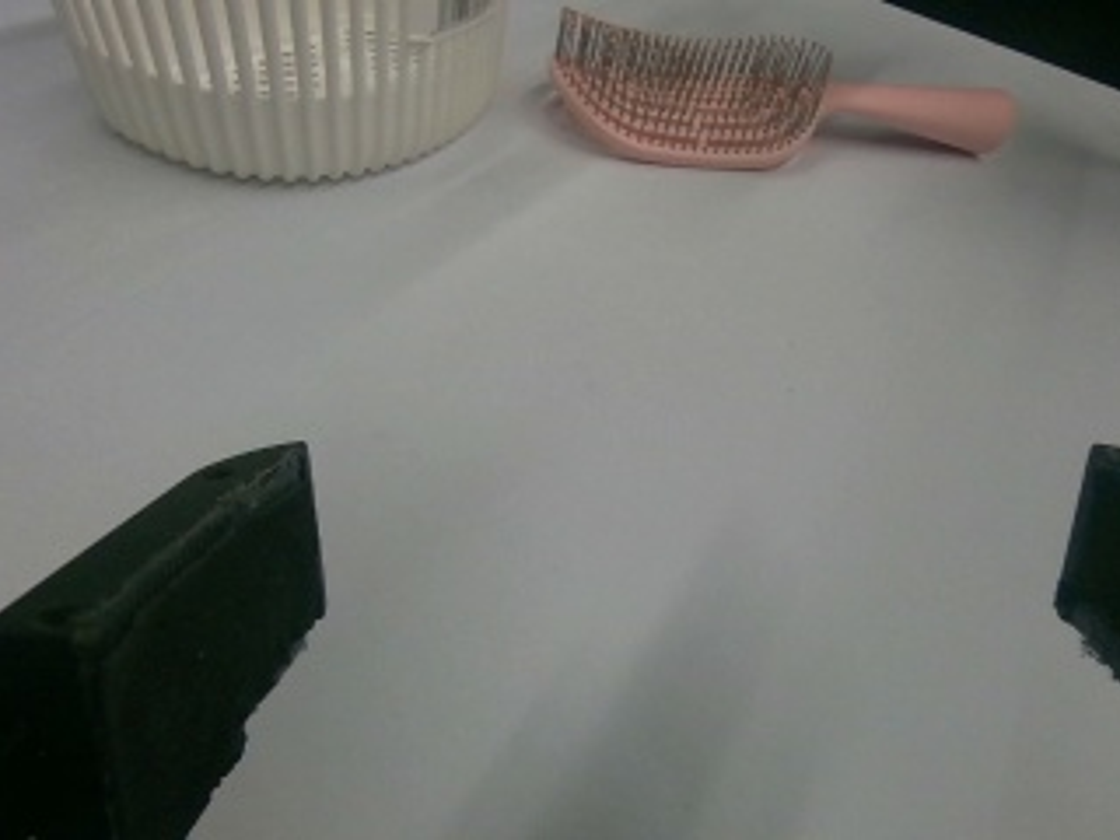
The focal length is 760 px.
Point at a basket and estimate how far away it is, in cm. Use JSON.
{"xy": [264, 89], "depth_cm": 22.0}
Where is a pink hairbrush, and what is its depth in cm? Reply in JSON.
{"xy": [712, 103], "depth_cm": 32.9}
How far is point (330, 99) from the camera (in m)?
0.230
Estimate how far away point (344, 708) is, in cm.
14.6
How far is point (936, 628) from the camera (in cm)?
18.6
